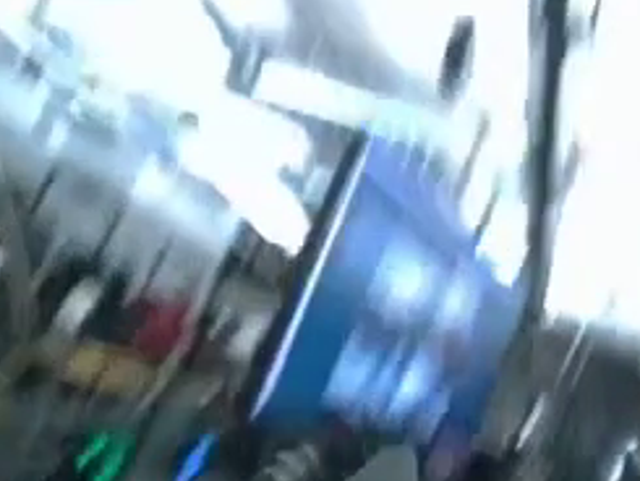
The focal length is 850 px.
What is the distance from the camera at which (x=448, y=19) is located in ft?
13.029

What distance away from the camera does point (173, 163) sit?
4.427 meters

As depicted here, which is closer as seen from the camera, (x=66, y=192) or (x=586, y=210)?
(x=586, y=210)

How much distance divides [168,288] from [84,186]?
0.634 meters

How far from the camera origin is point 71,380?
13.951 ft

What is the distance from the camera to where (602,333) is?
11.483 feet

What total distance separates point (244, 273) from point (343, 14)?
136.3cm

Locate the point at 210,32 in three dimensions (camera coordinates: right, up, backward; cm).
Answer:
(-52.6, 102.8, -447.8)

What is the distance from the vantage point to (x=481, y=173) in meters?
4.044

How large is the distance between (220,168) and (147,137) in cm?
38.2

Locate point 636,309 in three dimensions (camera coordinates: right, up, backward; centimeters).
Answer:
(136.8, -29.5, -350.4)

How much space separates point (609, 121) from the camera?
370.6cm

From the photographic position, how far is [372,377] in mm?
1312

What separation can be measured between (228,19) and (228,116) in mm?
474

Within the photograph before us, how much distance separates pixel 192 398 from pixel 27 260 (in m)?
1.025

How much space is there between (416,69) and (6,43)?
6.478 feet

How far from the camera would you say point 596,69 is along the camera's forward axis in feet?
11.770

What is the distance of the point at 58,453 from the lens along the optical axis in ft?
13.846

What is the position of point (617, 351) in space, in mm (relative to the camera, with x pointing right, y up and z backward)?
(1285, -474, -3489)

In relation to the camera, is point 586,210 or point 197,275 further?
point 197,275
